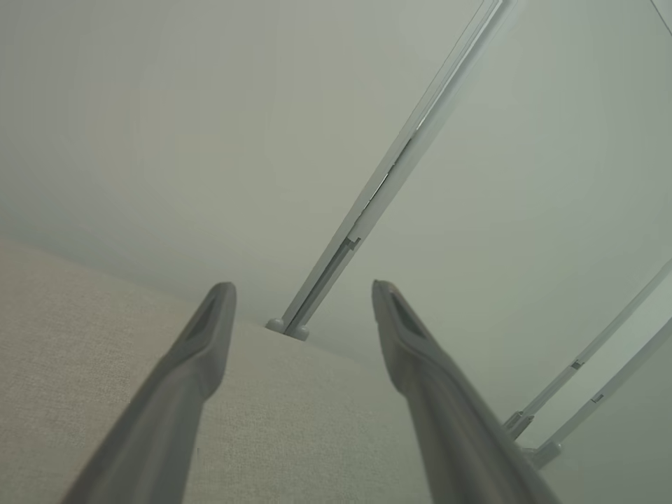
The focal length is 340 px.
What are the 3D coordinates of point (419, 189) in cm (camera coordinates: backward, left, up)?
(-78.8, -18.4, 13.9)

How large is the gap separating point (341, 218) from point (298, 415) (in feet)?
1.560

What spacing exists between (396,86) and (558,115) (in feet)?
1.327

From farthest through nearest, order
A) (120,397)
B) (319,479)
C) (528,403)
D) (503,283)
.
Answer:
(528,403), (503,283), (319,479), (120,397)

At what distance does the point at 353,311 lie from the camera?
875 millimetres

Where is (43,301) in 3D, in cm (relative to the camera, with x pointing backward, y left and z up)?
(-29.5, 27.4, -4.6)

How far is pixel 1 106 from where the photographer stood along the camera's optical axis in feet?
1.580

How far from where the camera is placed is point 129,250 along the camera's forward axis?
24.88 inches

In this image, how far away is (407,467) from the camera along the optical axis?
0.381 m

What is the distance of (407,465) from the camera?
38.5 cm

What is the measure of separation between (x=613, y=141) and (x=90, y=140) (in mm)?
1143

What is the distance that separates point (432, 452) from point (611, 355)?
147.4 cm

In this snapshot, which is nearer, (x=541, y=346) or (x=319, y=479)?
(x=319, y=479)

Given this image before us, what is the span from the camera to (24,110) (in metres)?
0.495

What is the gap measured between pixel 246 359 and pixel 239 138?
0.411 m

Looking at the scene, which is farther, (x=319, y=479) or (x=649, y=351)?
(x=649, y=351)

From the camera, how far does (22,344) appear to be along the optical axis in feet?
0.794

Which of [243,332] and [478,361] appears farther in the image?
[478,361]

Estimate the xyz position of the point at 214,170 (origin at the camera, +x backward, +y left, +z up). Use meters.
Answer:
(-0.629, 0.226, 0.151)

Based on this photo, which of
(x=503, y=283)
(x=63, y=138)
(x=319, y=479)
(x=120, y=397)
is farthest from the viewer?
(x=503, y=283)

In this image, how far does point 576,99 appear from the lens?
0.807 metres

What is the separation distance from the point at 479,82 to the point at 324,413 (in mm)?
697

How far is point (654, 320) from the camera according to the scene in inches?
44.57
